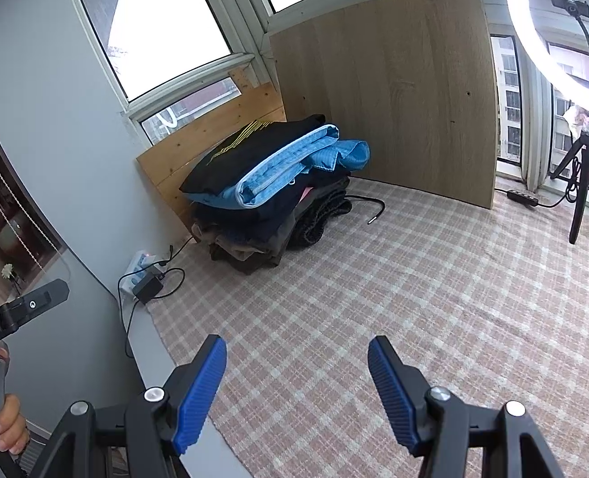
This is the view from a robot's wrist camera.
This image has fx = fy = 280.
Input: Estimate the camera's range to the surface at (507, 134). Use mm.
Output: 429 mm.
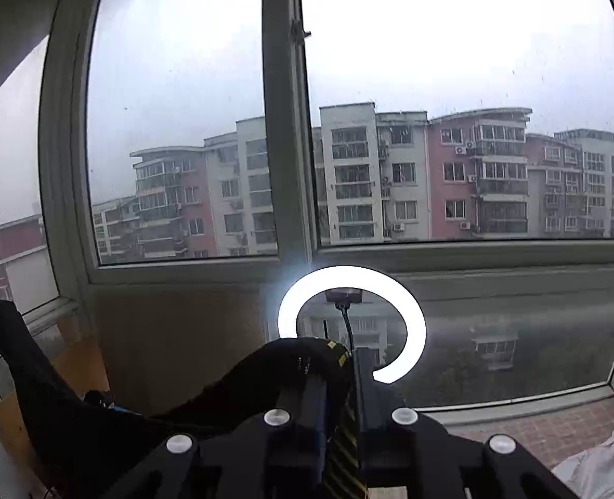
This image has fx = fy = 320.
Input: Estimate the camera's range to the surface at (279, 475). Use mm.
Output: 62 mm.
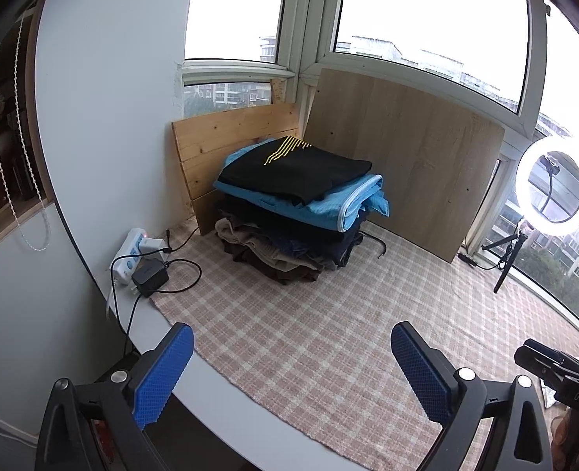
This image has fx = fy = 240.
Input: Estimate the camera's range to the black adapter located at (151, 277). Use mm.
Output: 389 mm.
